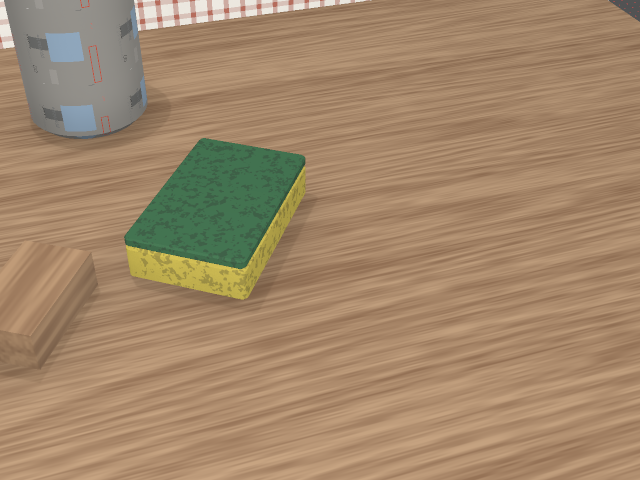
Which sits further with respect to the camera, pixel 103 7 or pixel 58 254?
pixel 103 7

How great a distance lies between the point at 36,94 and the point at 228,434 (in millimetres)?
309

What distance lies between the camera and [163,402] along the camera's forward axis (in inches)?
16.67

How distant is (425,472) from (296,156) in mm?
229

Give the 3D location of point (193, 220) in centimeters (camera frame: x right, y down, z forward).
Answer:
(-7.3, -1.1, 49.1)

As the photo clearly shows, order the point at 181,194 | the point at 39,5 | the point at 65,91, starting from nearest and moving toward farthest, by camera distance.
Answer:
the point at 181,194 → the point at 39,5 → the point at 65,91

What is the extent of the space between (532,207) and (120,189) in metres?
0.270

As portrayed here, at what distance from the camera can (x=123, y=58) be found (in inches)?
23.23

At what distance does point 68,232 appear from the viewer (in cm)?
52.9

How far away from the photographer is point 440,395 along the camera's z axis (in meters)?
0.428

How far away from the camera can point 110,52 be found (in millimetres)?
579

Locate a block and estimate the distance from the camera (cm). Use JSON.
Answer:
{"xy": [41, 300], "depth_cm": 44.5}

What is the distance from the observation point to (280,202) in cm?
50.8

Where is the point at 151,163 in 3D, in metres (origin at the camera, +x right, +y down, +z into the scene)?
(-0.116, -0.053, 0.590)

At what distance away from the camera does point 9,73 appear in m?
0.691

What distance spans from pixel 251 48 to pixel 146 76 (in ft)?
0.316

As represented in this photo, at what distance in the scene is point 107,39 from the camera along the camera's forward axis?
22.53 inches

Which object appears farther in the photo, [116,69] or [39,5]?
[116,69]
